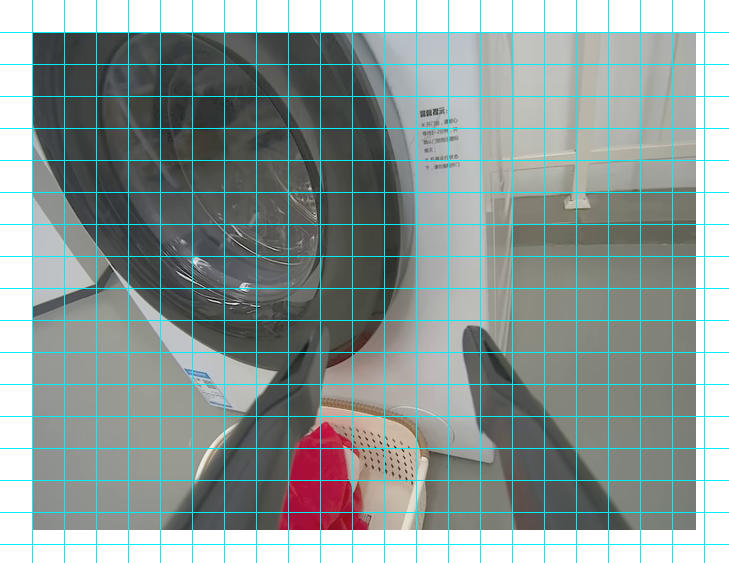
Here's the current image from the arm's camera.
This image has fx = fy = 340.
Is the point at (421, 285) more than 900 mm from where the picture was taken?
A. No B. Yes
A
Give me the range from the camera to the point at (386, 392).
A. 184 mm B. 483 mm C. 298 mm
B
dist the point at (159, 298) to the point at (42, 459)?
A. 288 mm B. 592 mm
B
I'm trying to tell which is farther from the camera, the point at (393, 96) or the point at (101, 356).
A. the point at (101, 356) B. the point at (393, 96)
A
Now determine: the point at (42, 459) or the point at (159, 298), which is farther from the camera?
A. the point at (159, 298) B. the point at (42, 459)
B
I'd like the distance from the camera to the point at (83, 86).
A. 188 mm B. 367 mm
B
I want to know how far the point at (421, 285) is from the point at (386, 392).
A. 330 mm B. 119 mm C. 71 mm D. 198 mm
D
